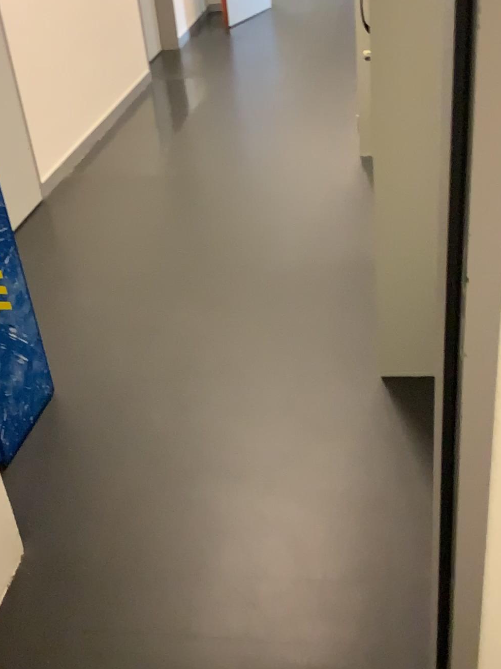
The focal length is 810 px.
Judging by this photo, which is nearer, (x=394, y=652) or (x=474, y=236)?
(x=474, y=236)

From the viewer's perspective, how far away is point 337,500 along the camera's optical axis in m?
2.05

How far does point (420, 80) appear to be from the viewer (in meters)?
2.03

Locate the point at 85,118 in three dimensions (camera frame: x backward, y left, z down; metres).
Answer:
(-4.83, 1.00, -1.31)

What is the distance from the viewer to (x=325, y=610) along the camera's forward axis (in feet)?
5.77

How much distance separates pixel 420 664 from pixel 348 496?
19.8 inches

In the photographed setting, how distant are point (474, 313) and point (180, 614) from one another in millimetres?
1200

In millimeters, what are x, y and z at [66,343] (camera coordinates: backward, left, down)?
(-2841, 649, 32)

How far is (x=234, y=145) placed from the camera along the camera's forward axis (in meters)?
4.55

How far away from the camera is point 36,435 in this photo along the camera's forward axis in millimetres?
2409

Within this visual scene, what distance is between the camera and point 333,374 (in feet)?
8.37

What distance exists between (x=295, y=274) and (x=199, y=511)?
4.26 ft

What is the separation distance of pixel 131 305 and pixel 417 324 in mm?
1129

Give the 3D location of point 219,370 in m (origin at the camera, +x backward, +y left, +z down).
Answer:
(-2.61, 0.10, 0.12)

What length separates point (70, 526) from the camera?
205cm

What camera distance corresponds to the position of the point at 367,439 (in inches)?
88.9

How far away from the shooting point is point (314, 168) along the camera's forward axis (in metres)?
4.11

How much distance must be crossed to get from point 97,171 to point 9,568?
9.49ft

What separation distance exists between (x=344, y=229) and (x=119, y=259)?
966mm
